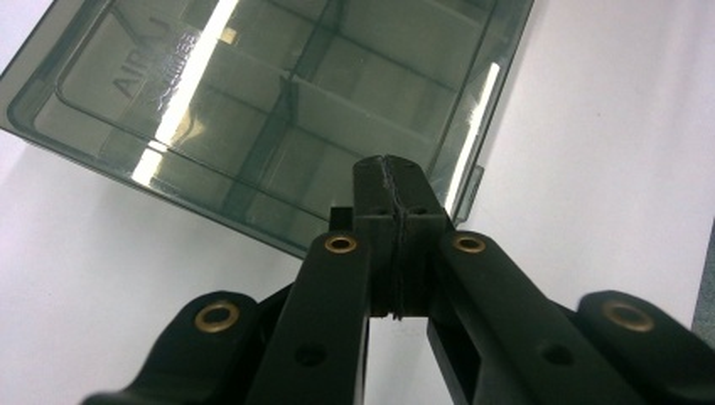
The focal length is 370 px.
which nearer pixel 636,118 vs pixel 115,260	pixel 115,260
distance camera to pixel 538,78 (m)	0.181
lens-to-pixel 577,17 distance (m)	0.191
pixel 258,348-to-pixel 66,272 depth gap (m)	0.072
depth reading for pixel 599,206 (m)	0.175
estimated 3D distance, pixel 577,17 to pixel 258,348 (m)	0.222
